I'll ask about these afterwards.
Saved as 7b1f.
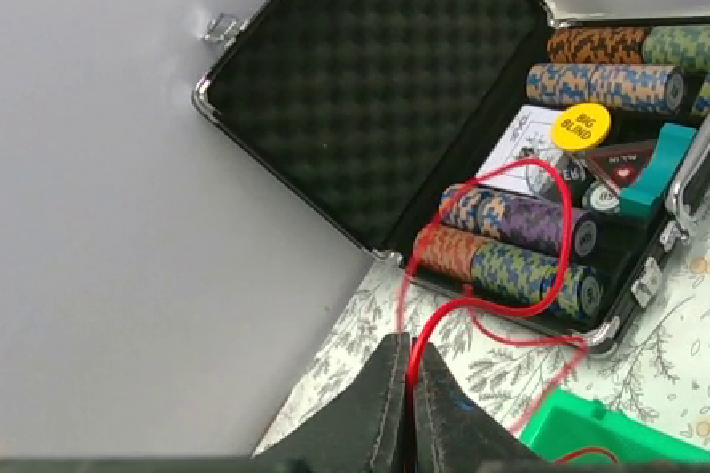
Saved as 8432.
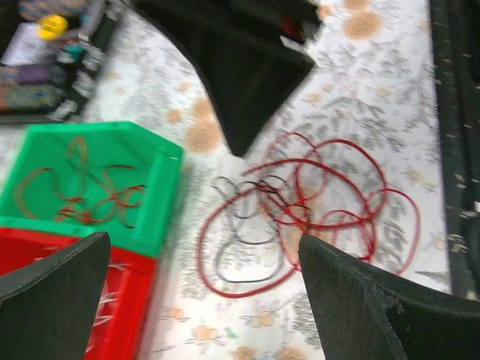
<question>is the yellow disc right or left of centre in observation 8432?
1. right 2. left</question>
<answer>2</answer>
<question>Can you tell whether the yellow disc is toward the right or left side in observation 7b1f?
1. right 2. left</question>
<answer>1</answer>
